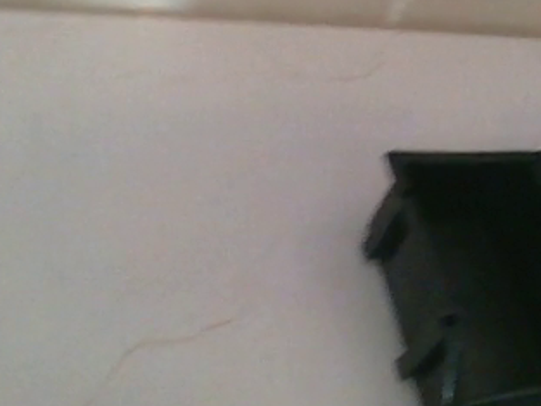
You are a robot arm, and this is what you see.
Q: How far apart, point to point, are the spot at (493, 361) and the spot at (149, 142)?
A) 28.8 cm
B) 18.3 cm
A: A) 28.8 cm
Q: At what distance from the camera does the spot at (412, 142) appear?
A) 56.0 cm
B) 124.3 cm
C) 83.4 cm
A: A) 56.0 cm
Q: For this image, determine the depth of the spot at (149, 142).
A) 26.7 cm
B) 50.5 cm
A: B) 50.5 cm
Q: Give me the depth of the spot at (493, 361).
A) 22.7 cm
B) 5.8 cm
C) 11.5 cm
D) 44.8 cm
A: D) 44.8 cm
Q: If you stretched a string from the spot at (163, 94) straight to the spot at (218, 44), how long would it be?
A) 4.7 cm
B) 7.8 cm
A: B) 7.8 cm
